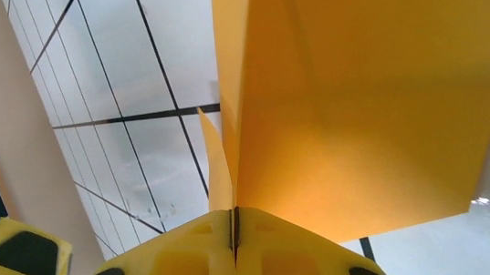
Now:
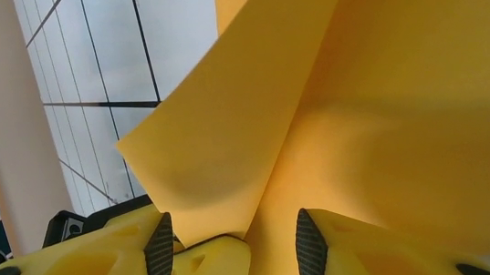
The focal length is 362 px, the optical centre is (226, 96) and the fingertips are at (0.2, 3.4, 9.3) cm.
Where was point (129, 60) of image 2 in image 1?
[140, 72]
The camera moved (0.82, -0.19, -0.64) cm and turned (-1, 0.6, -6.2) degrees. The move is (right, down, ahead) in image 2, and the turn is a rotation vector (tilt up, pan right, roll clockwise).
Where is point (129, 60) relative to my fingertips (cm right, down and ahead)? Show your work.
Match in image 1: (140, 72)
Lens distortion: small, but the parallax is too slight for a reliable depth
Estimated depth ≈ 22.0 cm
Right of the camera = (x - centre x) × depth / focal length = (129 - 226) × 22.0 / 362 = -5.9 cm
Down from the camera = (y - centre y) × depth / focal length = (60 - 96) × 22.0 / 362 = -2.2 cm
From the fingertips = (right, down, depth) - fingertips = (-5.9, -2.2, 22.0) - (0.2, 3.4, 9.3) = (-6.1, -5.6, 12.7) cm
Is that point where the fingertips would close? no
